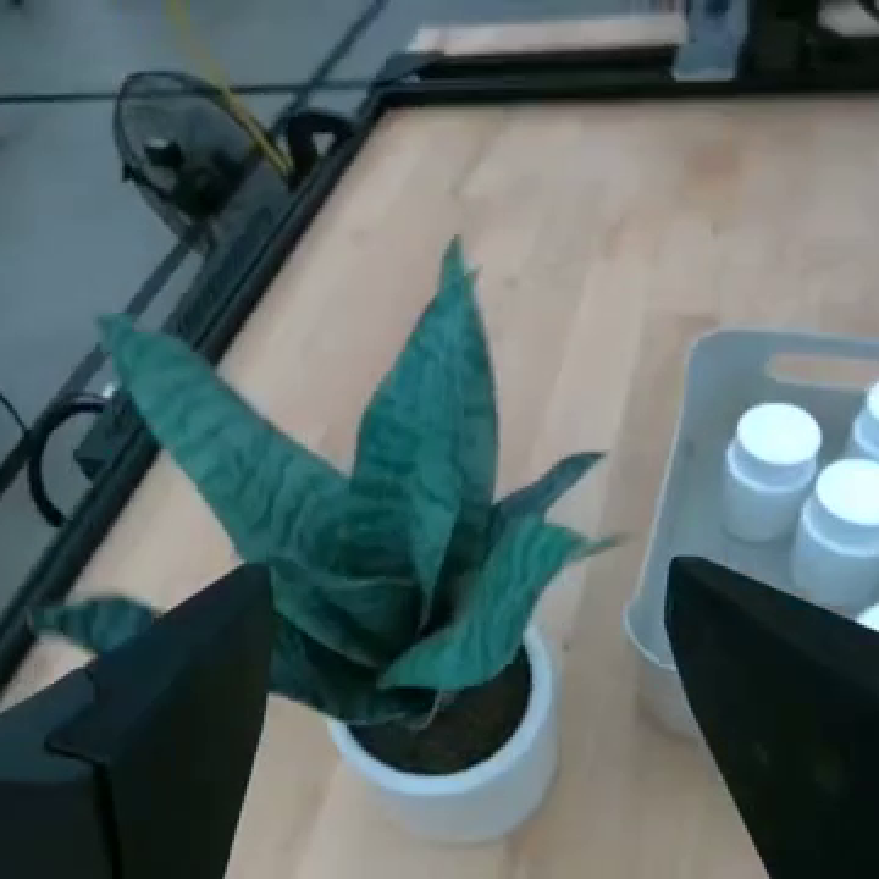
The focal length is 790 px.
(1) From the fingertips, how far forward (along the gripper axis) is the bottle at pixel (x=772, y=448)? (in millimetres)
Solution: 241
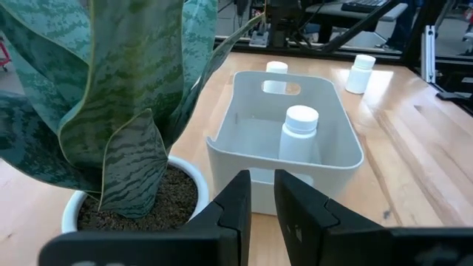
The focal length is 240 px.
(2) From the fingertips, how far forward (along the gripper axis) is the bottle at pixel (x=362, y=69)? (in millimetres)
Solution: 381
